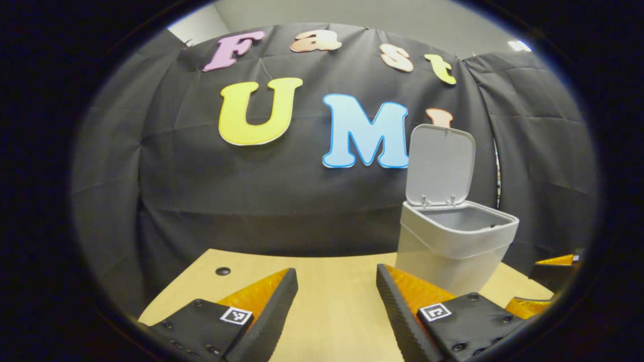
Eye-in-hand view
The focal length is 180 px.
Question: I need to know if the surface at (410, 133) is closer than 39 centimeters to the camera.
Answer: Nope.

Question: i need the depth for the surface at (316, 174)
Answer: From the look of it, the surface at (316, 174) is 63.1 centimeters from the camera.

Question: Report the depth value at the surface at (395, 152).
Answer: Seen from the camera, the surface at (395, 152) lies at a depth of 66.0 centimeters.

Question: please estimate depth for the surface at (194, 245)
Answer: The z-distance from the camera to the surface at (194, 245) is 60.1 centimeters.

Question: What depth would a depth sensor at the camera report for the surface at (325, 227)?
Answer: Seen from the camera, the surface at (325, 227) lies at a depth of 64.1 centimeters.

Question: Length of the straight line joining the surface at (395, 152) and the surface at (325, 227)?
Answer: The straight-line distance between the surface at (395, 152) and the surface at (325, 227) is 42.9 centimeters.

Question: Range to the surface at (304, 74)?
Answer: The surface at (304, 74) is at a depth of 63.2 centimeters.

